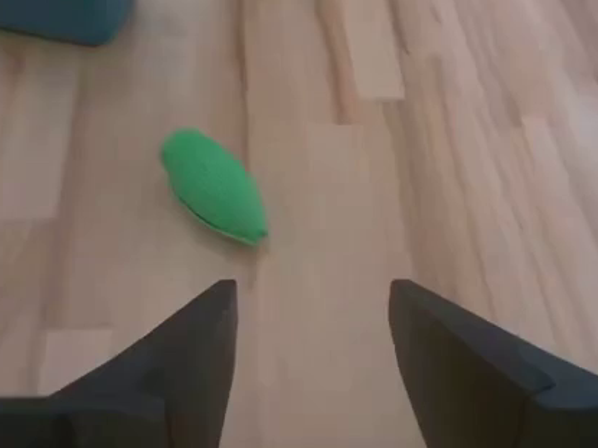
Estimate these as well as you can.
1. Can you tell me which is farther away, point (x=103, y=332) or point (x=373, y=248)? Tell me briefly.
The more distant is point (x=373, y=248).
2. Tell me how far it is between point (x=211, y=441) and point (x=206, y=153). Report lengths in cm. Tell me briefly.
They're about 25 centimeters apart.
3. Give the 3D distance separating point (x=582, y=376) and point (x=64, y=16). Report lengths in cm. Tell me briefly.
Around 41 centimeters, point to point.
4. how far away is point (x=582, y=376) from the camera in this shot
Report lengths in cm. Tell me briefly.
Depth: 7 centimeters.
5. Point (x=251, y=231) vs point (x=64, y=16): is the first one farther from the camera?
No.
6. Which one's nearer, point (x=206, y=153) or point (x=211, y=441)? Tell me briefly.
Looks like point (x=211, y=441).
